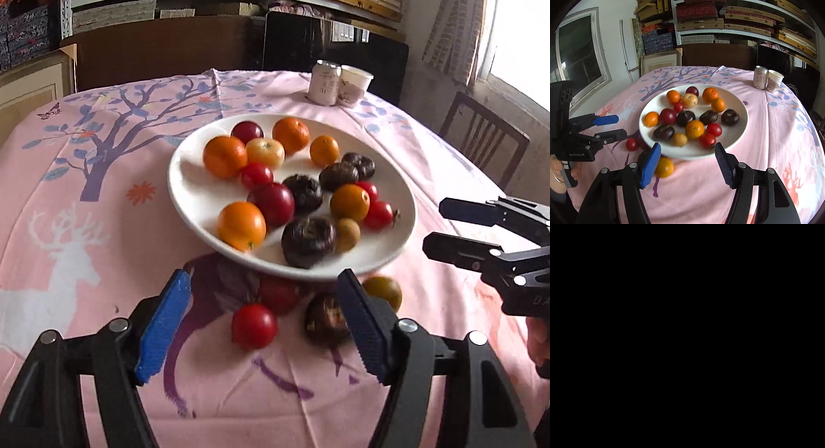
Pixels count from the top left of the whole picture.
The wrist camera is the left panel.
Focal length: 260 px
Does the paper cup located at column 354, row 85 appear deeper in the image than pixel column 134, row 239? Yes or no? yes
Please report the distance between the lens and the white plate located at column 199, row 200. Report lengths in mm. The white plate located at column 199, row 200 appears at a camera distance of 235 mm.
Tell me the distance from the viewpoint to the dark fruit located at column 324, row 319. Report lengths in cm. From where the picture was taken, the dark fruit located at column 324, row 319 is about 16.6 cm away.
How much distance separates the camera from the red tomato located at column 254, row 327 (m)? In camera coordinates, the red tomato located at column 254, row 327 has a depth of 0.151 m.
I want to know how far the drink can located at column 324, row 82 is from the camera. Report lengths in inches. Along the camera's viewing axis, the drink can located at column 324, row 82 is 18.7 in out.
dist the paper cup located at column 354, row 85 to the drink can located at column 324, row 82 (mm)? Going straight from the paper cup located at column 354, row 85 to the drink can located at column 324, row 82 covers 71 mm.
